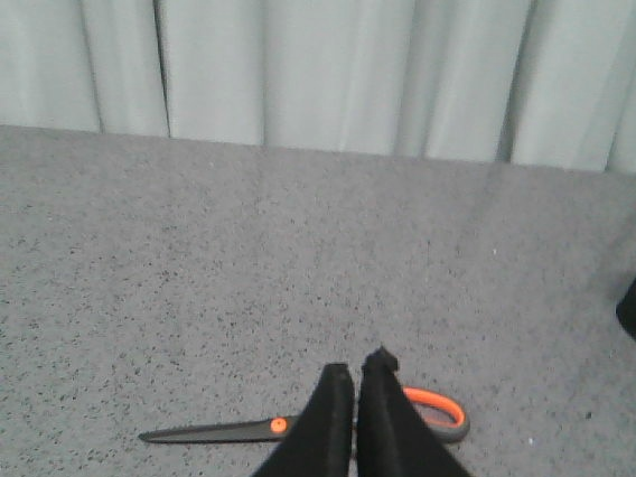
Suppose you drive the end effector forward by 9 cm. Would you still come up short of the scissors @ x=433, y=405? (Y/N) Y
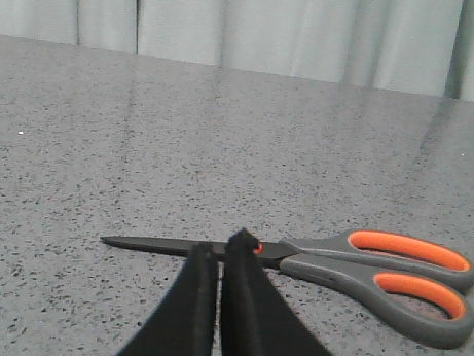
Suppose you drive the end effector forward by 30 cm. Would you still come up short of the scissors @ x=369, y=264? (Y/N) N
